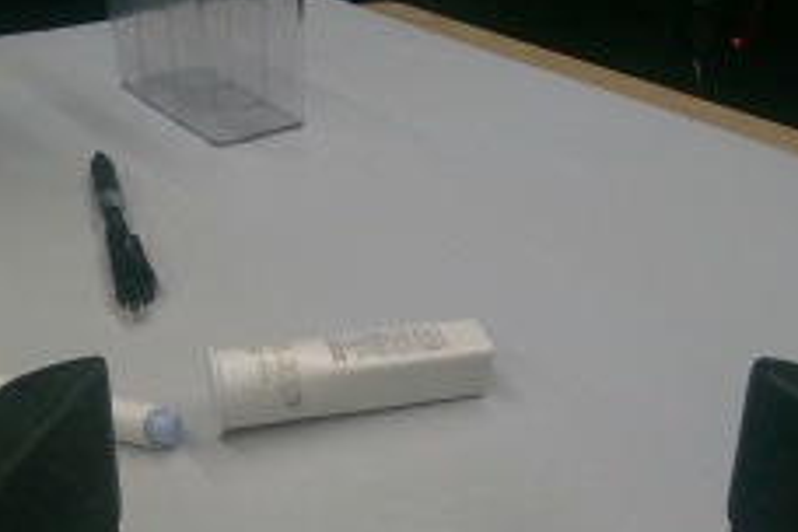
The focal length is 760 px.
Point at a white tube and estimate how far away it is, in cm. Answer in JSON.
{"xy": [386, 369], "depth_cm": 23.1}
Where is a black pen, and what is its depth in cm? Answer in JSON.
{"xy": [134, 281], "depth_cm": 28.6}
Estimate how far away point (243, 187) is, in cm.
37.3
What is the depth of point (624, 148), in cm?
42.2
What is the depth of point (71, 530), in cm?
8.0
